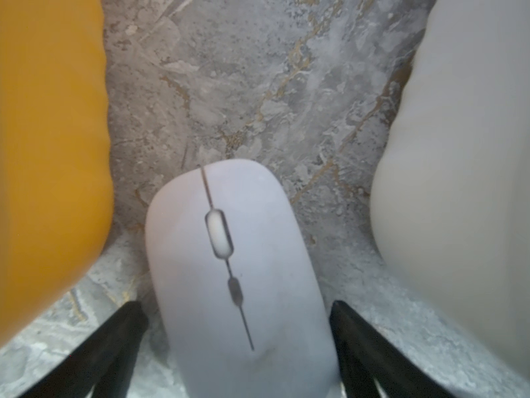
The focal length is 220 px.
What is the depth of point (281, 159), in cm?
9.9
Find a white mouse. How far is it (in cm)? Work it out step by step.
Pixel: (279, 346)
Endpoints: (160, 311), (312, 268)
Size in the image = √((312 − 160)² + (311 − 268)²) = 158 px
Real size ≈ 5.6 cm
Depth = focal length × real size ÷ size in the image = 220 × 5.6 ÷ 158 = 7.8 cm
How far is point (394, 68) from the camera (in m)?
0.100
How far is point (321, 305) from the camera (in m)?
0.081
